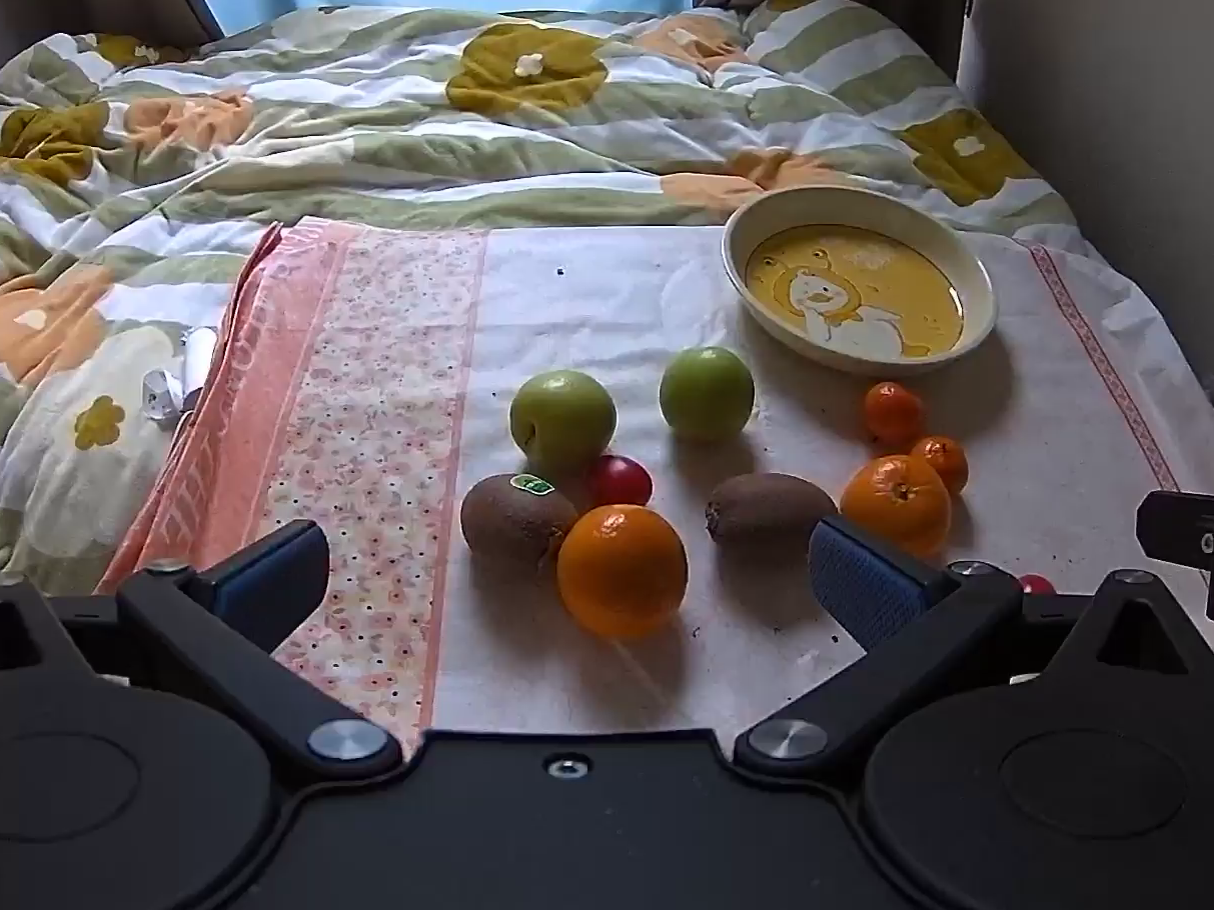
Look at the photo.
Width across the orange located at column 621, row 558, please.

about 0.058m

